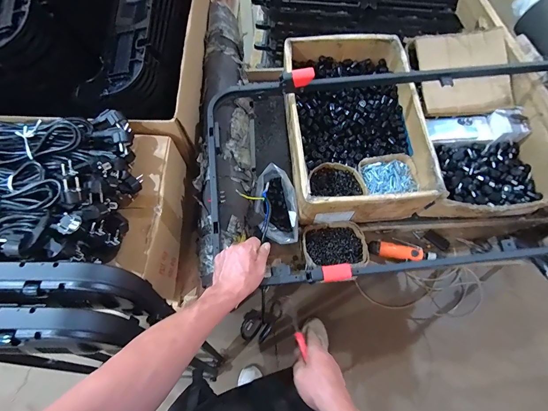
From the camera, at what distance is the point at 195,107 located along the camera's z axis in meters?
0.775

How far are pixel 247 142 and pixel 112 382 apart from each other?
581 mm

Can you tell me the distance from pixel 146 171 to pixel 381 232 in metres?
0.668

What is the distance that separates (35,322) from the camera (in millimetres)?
416

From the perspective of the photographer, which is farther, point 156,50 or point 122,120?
point 156,50

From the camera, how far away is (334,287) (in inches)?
56.88

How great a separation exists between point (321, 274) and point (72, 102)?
67.1cm

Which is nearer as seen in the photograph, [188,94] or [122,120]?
[122,120]

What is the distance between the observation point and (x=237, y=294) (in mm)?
524

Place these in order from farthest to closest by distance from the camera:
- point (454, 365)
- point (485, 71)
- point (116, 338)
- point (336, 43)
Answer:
1. point (454, 365)
2. point (336, 43)
3. point (485, 71)
4. point (116, 338)

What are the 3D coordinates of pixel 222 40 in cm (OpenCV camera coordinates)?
(-14.8, -47.6, 85.3)

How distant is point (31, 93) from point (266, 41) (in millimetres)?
1262

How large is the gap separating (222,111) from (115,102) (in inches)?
9.68

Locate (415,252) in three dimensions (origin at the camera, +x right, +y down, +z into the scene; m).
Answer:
(0.399, 0.132, 0.835)

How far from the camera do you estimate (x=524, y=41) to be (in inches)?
38.94

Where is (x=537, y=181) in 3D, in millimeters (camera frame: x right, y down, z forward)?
(758, -68, 851)

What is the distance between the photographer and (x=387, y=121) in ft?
2.917

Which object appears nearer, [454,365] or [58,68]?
[58,68]

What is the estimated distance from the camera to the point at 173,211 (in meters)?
0.681

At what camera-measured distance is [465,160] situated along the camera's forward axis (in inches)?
34.11

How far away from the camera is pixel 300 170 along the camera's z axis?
0.725m

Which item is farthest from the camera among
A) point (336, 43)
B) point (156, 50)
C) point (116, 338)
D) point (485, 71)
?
point (336, 43)

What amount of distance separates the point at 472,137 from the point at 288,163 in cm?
55.4
